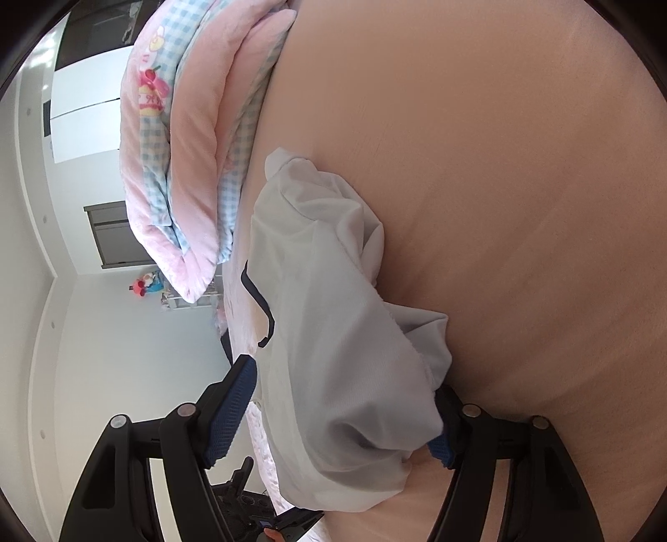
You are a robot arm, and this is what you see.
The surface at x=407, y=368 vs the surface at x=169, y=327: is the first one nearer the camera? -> Yes
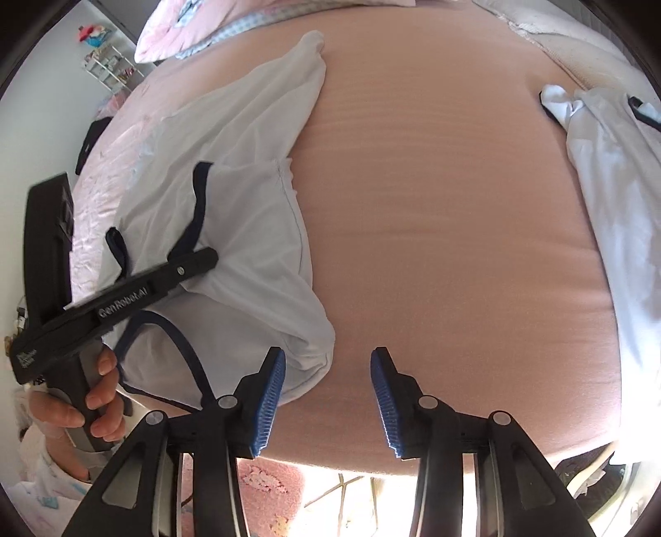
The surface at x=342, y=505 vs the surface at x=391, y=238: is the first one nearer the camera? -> No
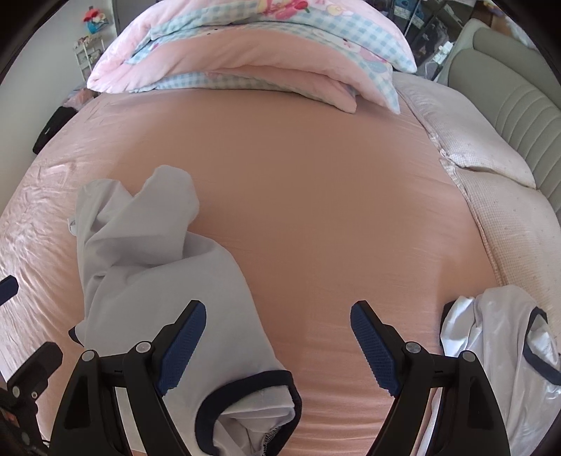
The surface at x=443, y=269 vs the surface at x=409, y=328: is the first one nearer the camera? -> No
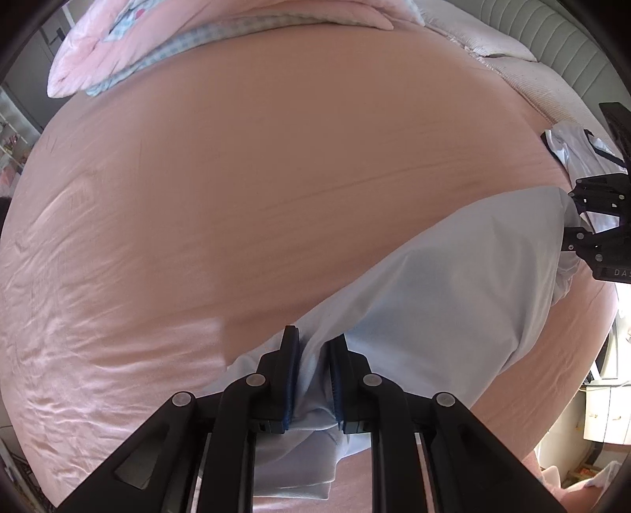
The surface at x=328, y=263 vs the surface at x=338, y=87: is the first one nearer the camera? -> Yes
